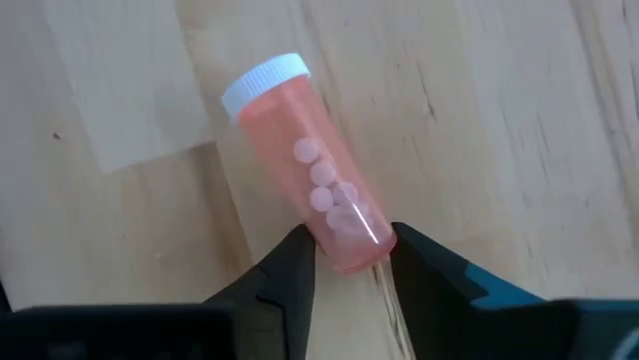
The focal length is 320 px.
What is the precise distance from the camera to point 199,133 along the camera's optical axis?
4.26 inches

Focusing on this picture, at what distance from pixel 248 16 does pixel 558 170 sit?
0.367 ft

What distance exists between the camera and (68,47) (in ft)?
0.35

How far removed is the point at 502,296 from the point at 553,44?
0.09 meters

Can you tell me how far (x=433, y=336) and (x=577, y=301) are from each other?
0.04 m

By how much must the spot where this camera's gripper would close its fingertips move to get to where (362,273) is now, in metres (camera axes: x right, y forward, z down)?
(0.002, 0.000, 0.013)

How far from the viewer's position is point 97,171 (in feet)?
0.36

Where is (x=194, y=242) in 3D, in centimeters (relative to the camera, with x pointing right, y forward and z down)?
(-4.6, 11.2, 2.1)

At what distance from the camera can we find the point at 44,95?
11.0 cm

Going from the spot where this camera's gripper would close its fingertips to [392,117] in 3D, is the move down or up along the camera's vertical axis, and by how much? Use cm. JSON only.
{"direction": "up", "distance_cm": 3.9}

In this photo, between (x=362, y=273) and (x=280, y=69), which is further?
(x=362, y=273)

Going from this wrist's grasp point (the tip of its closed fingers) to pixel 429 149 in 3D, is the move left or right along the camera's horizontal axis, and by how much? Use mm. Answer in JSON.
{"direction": "right", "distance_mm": 23}

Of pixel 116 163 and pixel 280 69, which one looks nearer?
pixel 280 69

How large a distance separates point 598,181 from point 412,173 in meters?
0.06

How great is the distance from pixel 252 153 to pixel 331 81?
0.116 ft

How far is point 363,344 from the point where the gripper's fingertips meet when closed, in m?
0.04

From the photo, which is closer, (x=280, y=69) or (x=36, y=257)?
(x=280, y=69)

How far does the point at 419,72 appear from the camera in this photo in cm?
10.3

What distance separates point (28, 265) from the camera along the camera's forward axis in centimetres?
11.6

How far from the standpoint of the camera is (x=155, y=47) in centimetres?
10.7

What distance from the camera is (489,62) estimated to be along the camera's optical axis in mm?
101

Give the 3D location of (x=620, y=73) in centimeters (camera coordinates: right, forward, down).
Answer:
(9.2, 10.0, -3.3)

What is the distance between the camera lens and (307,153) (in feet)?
0.29

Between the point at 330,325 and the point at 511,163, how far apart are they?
8.1cm

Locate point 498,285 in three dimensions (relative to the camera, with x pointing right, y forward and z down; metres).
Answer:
(0.035, 0.065, 0.021)
